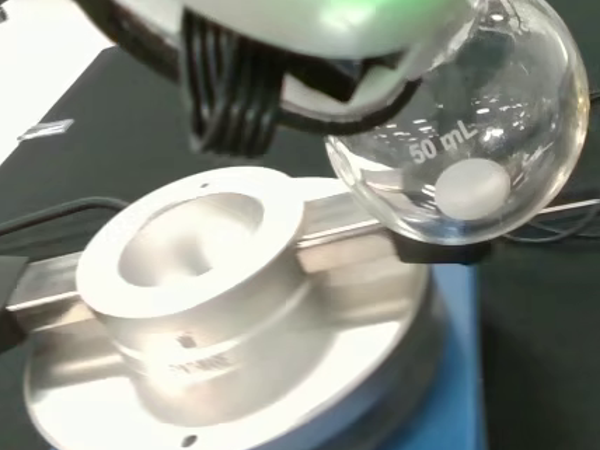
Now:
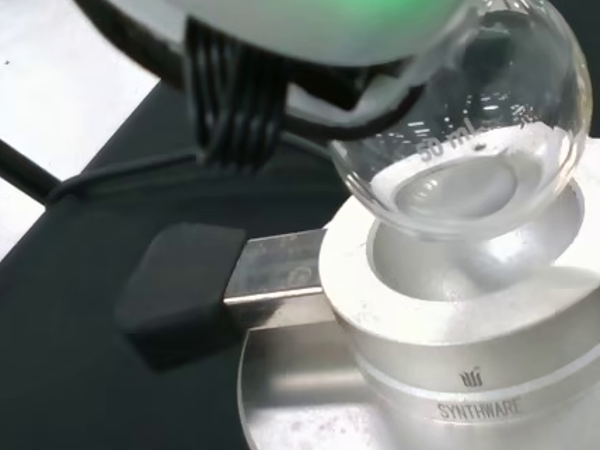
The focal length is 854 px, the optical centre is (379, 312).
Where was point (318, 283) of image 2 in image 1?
[76, 287]
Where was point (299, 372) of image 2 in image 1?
[73, 360]
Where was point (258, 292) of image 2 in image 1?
[33, 299]
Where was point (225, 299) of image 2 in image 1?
[7, 306]
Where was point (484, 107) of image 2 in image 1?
moved
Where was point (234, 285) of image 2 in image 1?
[16, 296]
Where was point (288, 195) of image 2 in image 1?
hidden
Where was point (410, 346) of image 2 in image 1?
[138, 320]
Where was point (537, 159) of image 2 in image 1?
moved
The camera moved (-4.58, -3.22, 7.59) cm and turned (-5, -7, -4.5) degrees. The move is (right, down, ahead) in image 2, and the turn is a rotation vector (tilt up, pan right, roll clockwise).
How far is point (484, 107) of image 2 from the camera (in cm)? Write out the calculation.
In image 1: it moved, so can't triangulate
Depth ≈ 16.7 cm
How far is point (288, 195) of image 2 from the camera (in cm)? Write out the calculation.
In image 1: hidden, so can't triangulate
Depth ≈ 45.6 cm
